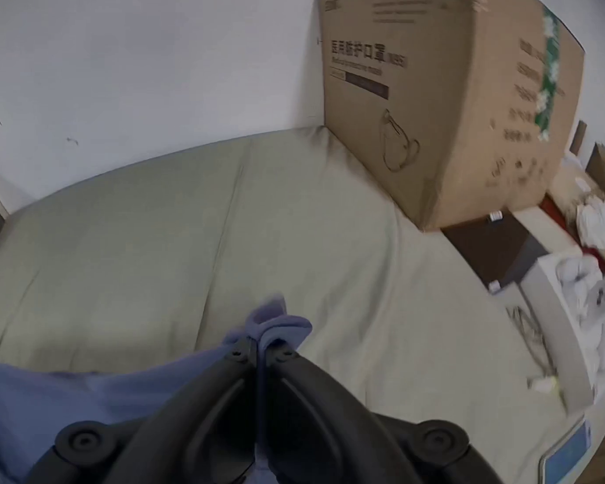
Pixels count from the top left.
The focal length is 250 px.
point 181,122 depth from viewpoint (millimetres): 703
which farther point 407,161 or point 361,381: point 407,161
range point 81,270 to point 181,122 (millimetres): 574
farther from viewpoint point 51,341 vs point 81,270: point 81,270
point 440,363 or point 399,83 farther away: point 399,83
point 407,161 / point 399,83 distance (millimetres): 154
measured distance point 51,341 to point 440,363 (millimetres): 623
